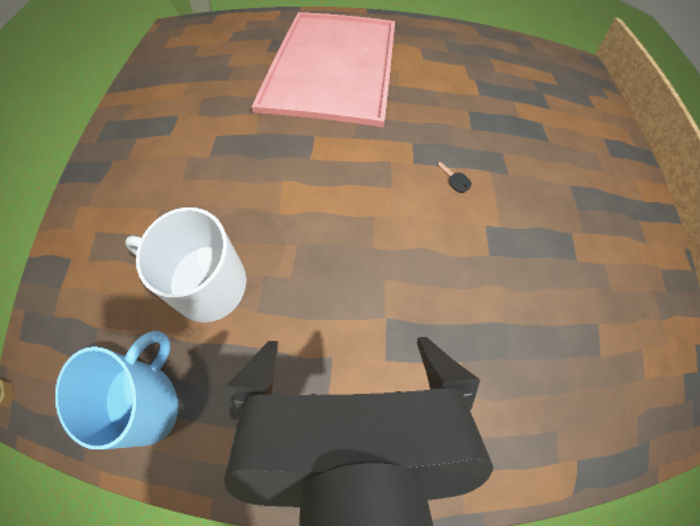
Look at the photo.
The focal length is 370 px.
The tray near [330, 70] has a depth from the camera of 50cm.
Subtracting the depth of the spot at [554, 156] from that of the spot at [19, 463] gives 48cm.
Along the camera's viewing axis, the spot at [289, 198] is 41cm out.
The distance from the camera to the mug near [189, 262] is 37cm.
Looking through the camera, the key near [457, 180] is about 43cm away.
